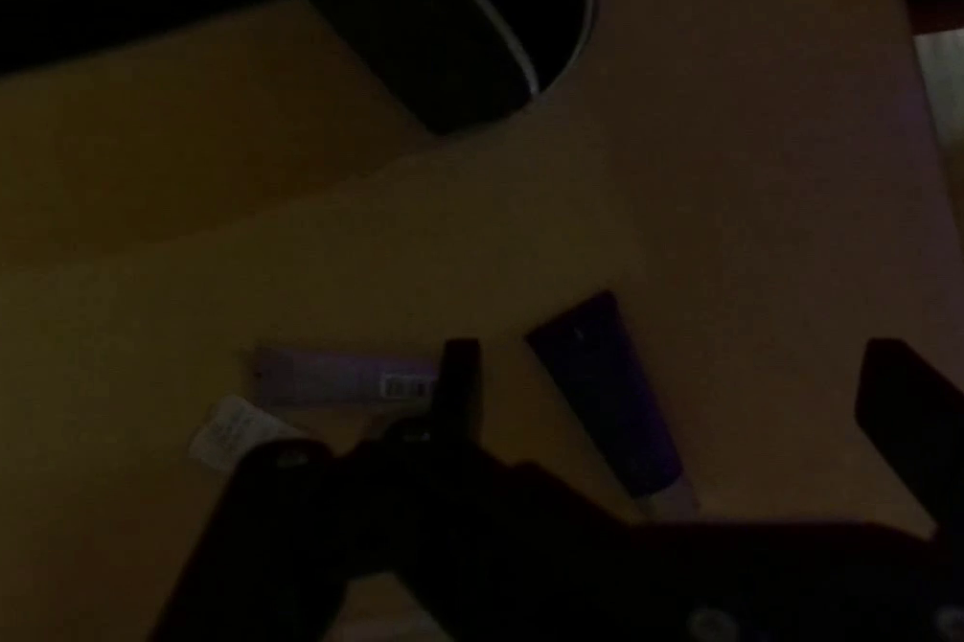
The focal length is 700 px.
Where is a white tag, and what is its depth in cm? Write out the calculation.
Location: (242, 427)
Edge pixels: (229, 471), (263, 412)
Size in the image = sqrt((263 - 229)**2 + (471 - 412)**2) = 68 px
Physical size ~ 3.2 cm
Depth = focal length * physical size / size in the image = 700 * 3.2 / 68 = 32.9 cm
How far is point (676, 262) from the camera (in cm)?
34.9
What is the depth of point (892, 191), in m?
0.364
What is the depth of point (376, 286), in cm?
32.3
